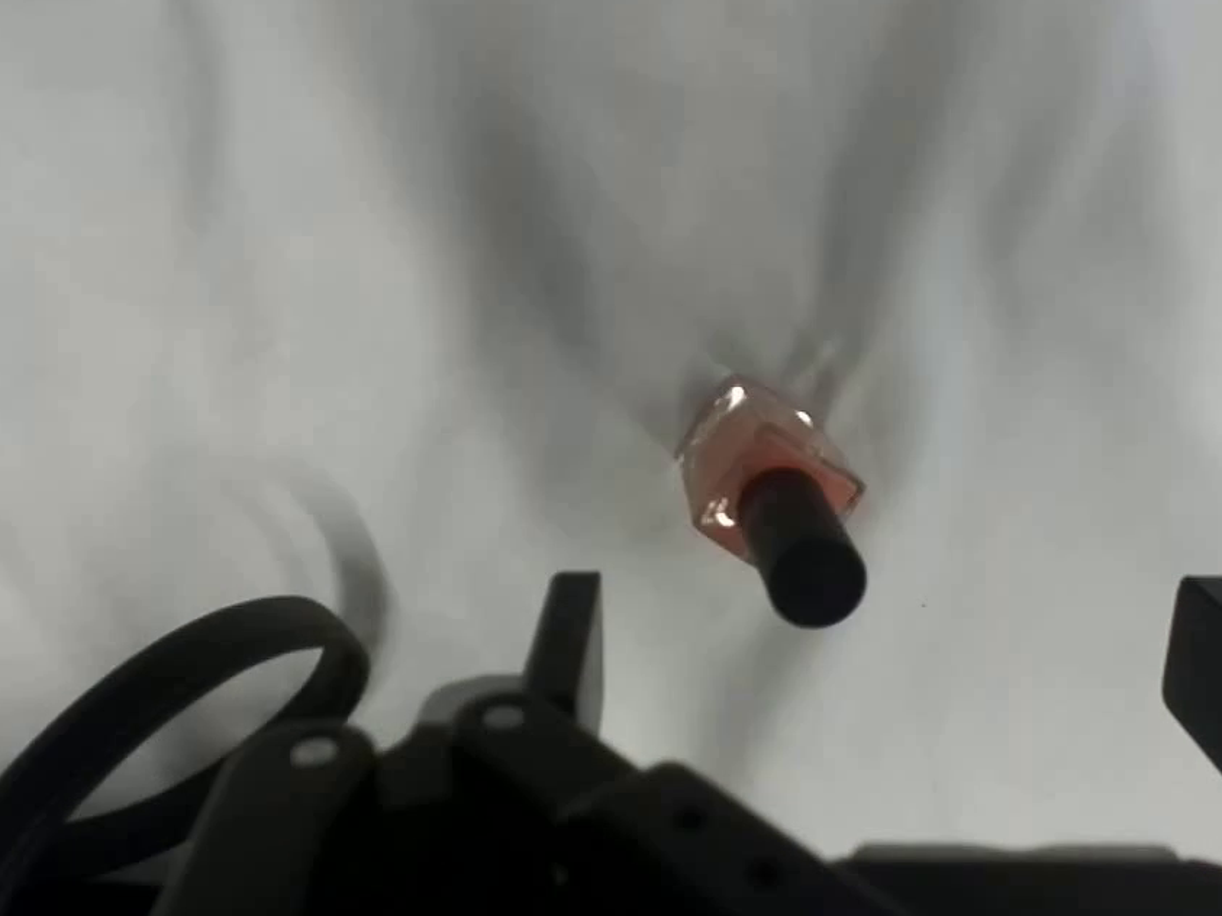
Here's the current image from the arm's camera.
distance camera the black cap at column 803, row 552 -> 7.1 inches
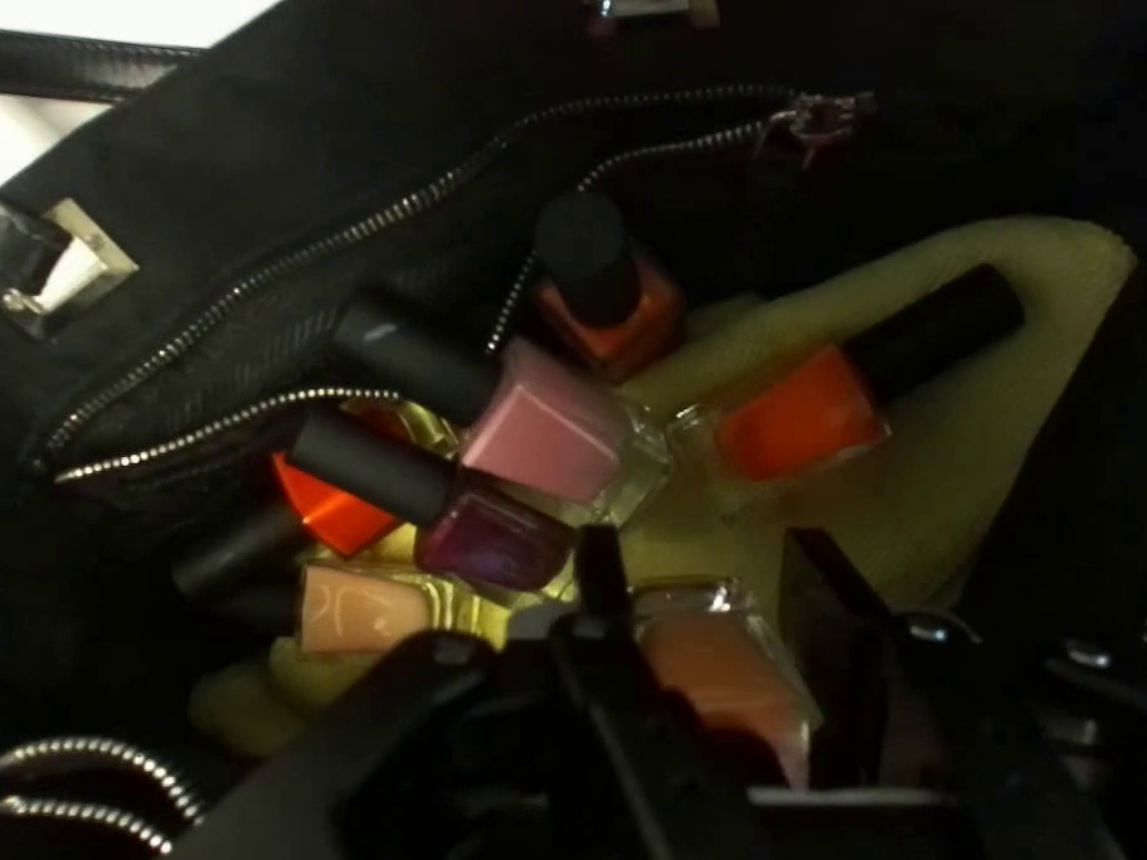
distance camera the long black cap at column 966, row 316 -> 8.1 inches
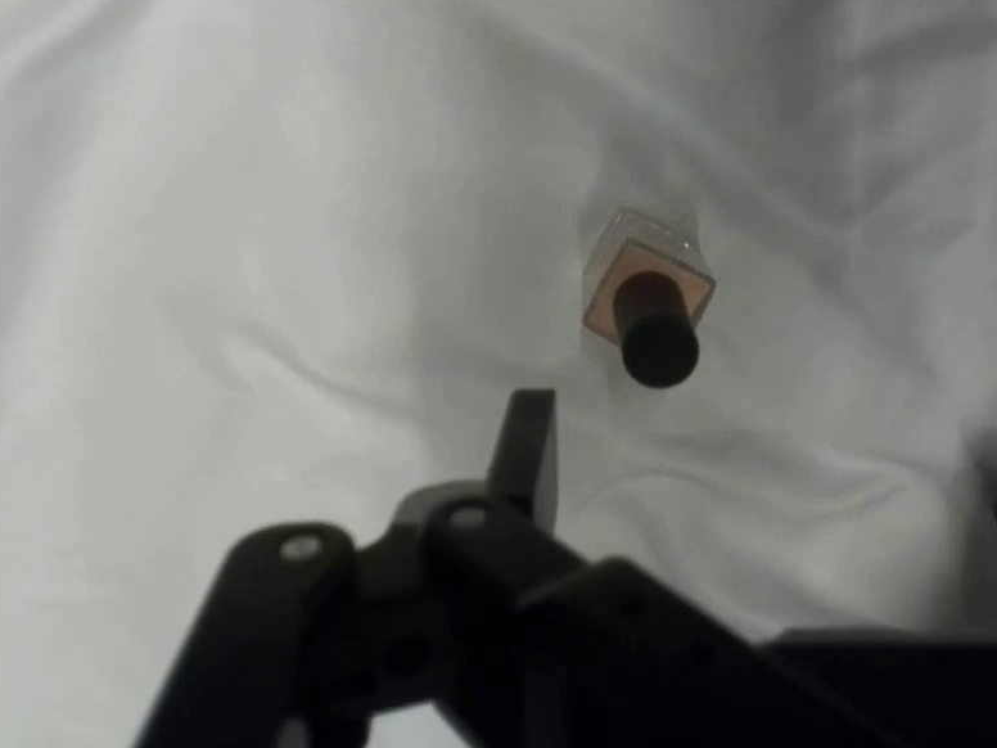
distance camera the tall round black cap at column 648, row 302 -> 8.5 inches
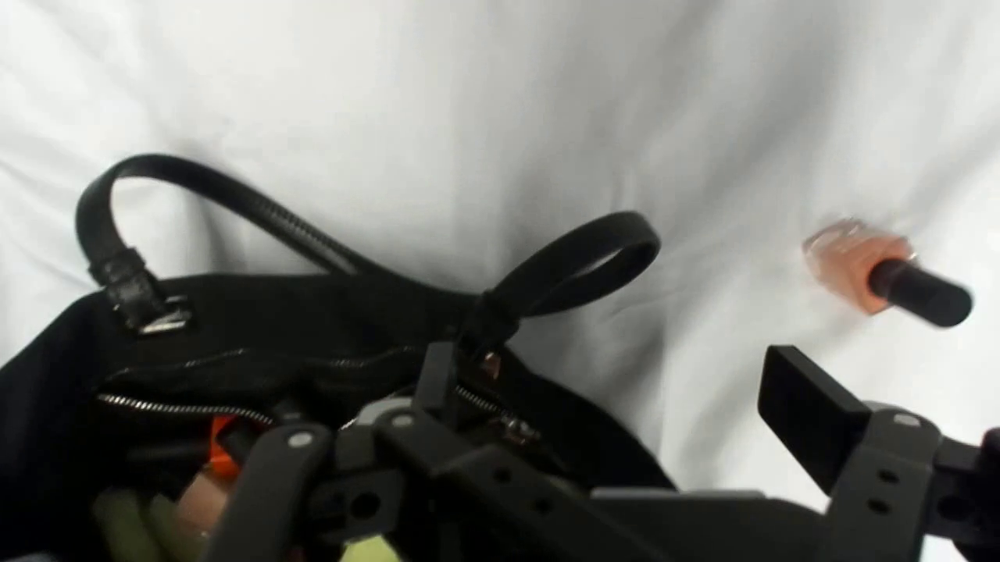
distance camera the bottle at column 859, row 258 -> 9.7 inches
